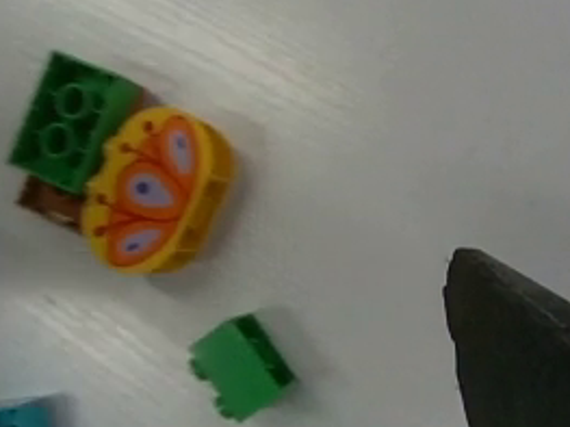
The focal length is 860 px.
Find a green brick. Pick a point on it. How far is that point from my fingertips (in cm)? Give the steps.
Where the fingertips would meet: at (199, 266), depth: about 14.9 cm
Green brick: at (72, 113), depth: about 32.8 cm
Ahead = object depth - fingertip depth = 32.8 - 14.9 = 17.9 cm
Right of the fingertips: about -5.5 cm
Down from the fingertips: about -3.6 cm
Distance = sqrt(ahead^2 + right^2 + down^2) = sqrt(17.9^2 + (-5.5)^2 + (-3.6)^2) = 19.1 cm
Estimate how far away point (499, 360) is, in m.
0.120
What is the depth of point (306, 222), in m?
0.326
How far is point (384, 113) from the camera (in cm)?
32.2
